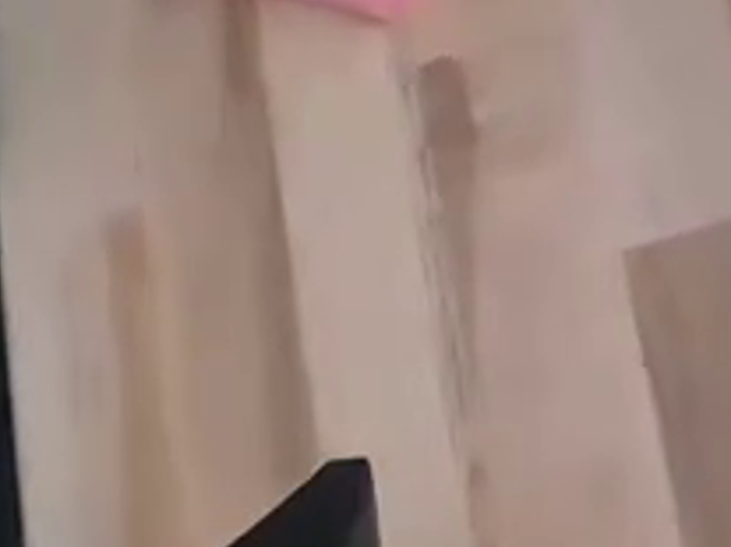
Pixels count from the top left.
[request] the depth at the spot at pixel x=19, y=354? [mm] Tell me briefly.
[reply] The camera is 358 mm from the spot at pixel x=19, y=354.
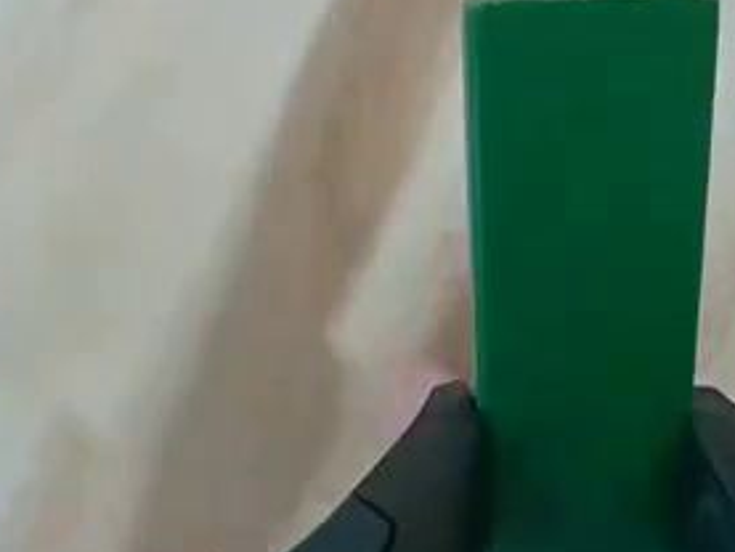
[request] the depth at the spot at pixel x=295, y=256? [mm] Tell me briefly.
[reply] The camera is 252 mm from the spot at pixel x=295, y=256.
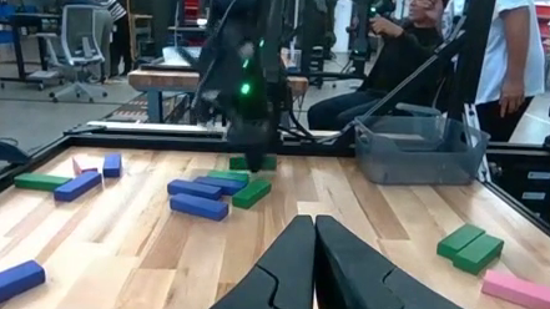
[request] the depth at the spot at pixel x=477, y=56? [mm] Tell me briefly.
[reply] The camera is 713 mm from the spot at pixel x=477, y=56.
